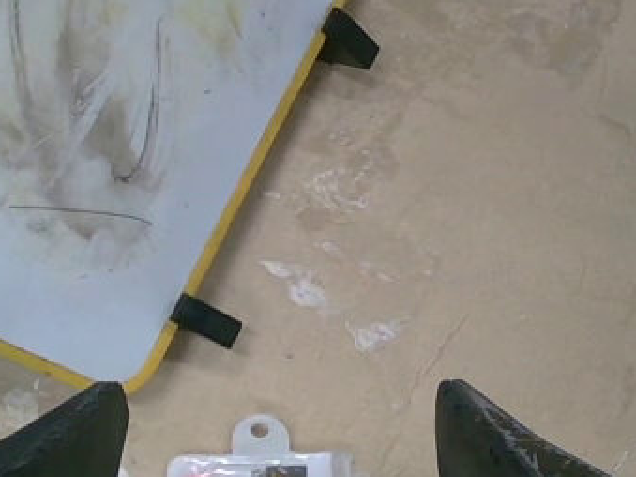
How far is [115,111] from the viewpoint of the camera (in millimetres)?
292

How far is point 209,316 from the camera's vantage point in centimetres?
30.4

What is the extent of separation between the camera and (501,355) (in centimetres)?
34.1

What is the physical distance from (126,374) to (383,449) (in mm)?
120

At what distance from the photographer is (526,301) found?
0.347 m

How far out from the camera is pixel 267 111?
331mm

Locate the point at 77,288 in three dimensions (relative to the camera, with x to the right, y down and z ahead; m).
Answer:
(-0.095, 0.020, 0.286)

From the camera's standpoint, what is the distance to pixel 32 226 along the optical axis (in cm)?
27.6

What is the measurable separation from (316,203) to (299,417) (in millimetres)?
101

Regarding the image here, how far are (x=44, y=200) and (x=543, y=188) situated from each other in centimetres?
23.0

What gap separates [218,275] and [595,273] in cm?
18.1

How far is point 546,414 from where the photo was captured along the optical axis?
336 millimetres

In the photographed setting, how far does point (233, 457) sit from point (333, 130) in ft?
0.531

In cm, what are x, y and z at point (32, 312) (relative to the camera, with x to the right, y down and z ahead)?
(-10.9, 2.8, 27.7)

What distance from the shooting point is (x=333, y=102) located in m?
0.365

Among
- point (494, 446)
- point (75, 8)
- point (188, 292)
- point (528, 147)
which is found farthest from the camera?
point (528, 147)

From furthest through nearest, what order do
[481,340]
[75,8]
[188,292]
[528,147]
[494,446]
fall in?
1. [528,147]
2. [481,340]
3. [188,292]
4. [75,8]
5. [494,446]

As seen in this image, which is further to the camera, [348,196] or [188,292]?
[348,196]

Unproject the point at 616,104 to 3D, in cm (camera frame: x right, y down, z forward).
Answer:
(15.1, -6.8, 37.2)

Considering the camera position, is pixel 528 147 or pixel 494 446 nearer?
pixel 494 446

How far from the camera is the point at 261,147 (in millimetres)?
331

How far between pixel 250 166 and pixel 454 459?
0.219m

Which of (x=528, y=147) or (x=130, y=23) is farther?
(x=528, y=147)
